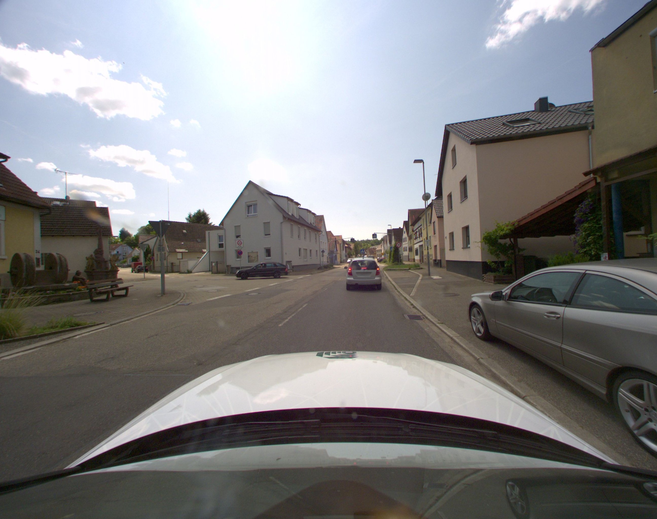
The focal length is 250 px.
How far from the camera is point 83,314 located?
282 inches

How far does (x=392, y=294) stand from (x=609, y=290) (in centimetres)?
831

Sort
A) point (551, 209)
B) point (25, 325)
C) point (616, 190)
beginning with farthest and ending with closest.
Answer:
point (551, 209), point (616, 190), point (25, 325)

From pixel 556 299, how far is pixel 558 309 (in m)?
0.20

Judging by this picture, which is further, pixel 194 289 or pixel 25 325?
pixel 194 289

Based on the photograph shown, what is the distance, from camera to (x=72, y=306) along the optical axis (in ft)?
27.4

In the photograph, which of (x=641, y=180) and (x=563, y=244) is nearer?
(x=641, y=180)

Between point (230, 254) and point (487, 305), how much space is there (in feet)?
104

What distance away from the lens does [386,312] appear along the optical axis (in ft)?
23.5

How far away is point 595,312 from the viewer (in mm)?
2264

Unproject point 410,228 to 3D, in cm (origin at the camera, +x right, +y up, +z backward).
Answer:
(1689, 634, -5347)

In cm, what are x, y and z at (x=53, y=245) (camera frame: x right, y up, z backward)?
(-2326, 106, -2045)

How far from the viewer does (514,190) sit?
11804 millimetres

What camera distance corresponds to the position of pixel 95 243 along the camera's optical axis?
21.5 metres

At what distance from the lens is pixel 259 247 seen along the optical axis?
29955 millimetres

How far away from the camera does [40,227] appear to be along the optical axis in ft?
45.7

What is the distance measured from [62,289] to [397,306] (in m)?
12.9

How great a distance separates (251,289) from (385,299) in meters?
7.65

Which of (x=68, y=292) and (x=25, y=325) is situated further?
(x=68, y=292)

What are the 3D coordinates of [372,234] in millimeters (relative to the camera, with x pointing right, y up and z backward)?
(7498, 4362, -46840)

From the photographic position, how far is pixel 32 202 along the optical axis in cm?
1309

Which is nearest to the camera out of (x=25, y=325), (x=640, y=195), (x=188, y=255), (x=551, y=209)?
(x=25, y=325)

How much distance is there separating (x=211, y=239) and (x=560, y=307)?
43.3 meters
